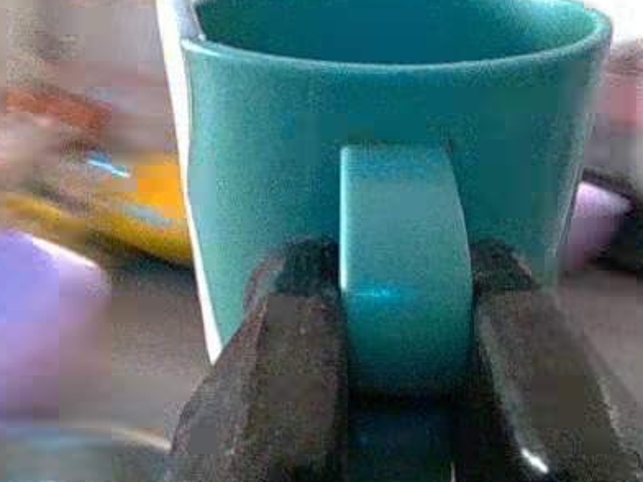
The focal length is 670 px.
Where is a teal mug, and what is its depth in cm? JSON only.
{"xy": [404, 120], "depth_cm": 9.0}
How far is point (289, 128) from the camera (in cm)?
9.4
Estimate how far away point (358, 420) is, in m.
0.077
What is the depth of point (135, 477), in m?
0.224
